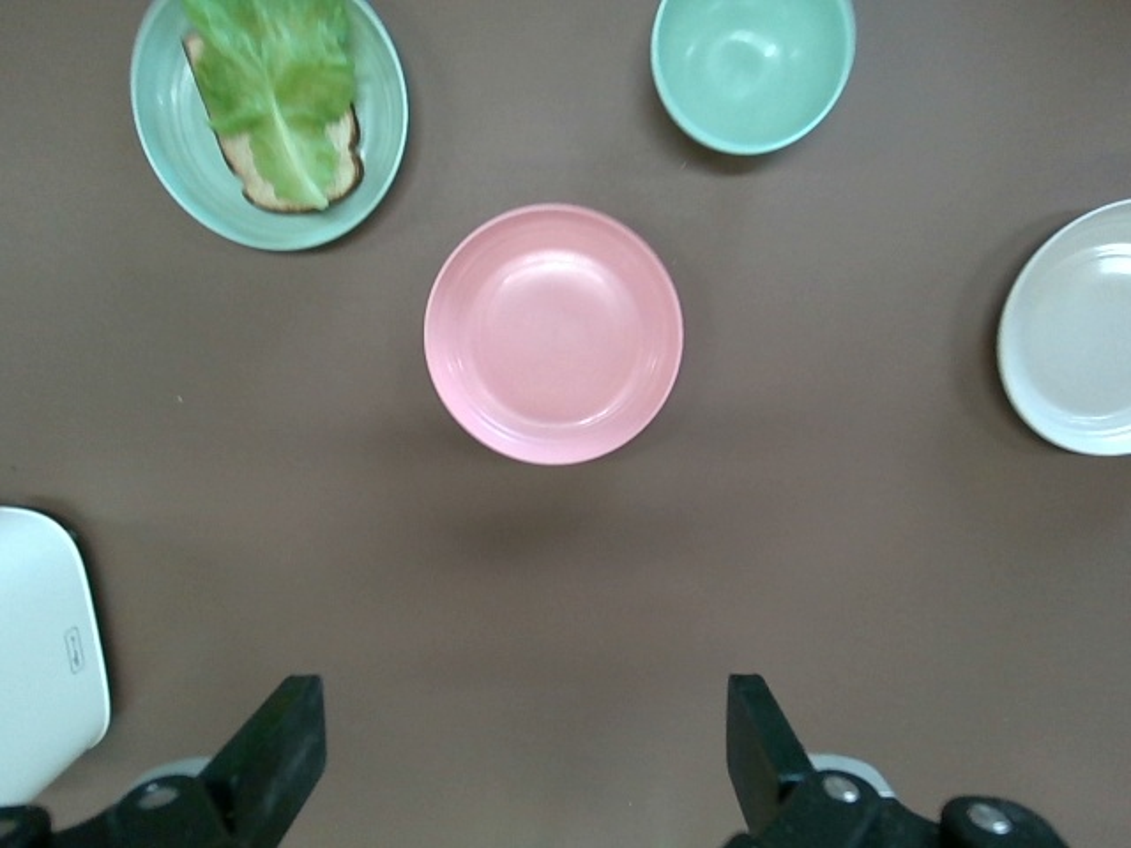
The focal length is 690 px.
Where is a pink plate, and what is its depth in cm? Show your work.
Pixel: (552, 333)
Endpoints: (554, 205), (554, 465)
Apparent size = 465 − 205 = 260 px
Real size ≈ 19.9 cm
Depth = focal length × real size / apparent size = 690 × 19.9 / 260 = 52.8 cm
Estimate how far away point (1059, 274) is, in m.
0.519
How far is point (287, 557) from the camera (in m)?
0.593
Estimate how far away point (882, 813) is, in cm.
9.9
